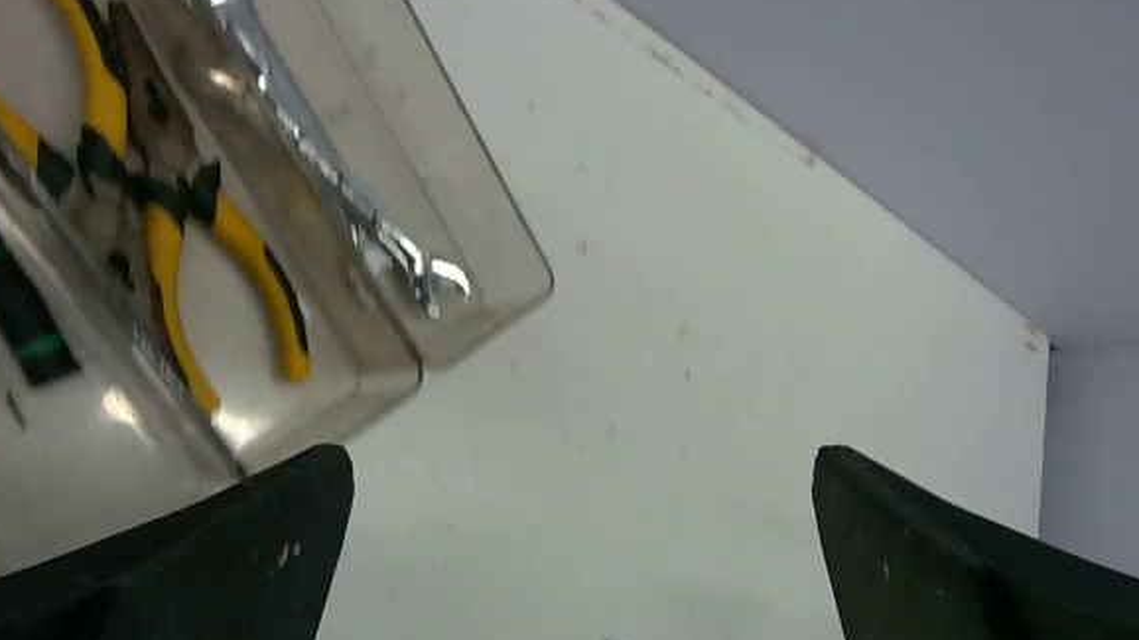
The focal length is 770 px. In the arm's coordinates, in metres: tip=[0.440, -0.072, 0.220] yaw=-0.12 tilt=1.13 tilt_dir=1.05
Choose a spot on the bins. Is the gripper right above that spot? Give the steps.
Bins: at (489, 298)
Spot straight below the gripper: (255, 459)
Gap right in the picture ≈ 0.110 m
Gap up in the picture ≈ 0.083 m
Picture right, in the arm's axes = (cos(yaw), sin(yaw)) = (cos(-0.12), sin(-0.12)) = (0.993, -0.120)
Picture up, in the arm's axes = (-sin(yaw), cos(yaw)) = (0.120, 0.993)
Move = gap right × picture right + gap up × picture up = 0.110 × (0.993, -0.120) + 0.083 × (0.120, 0.993) = (0.119, 0.069) m
Target = tip + move = (0.440, -0.072) + (0.119, 0.069) = (0.559, -0.003) m
Length of the move = √(0.119² + 0.069²) = 0.138 m
Lined up (within 0.02 m)? 0.138 ≥ 0.02, so no
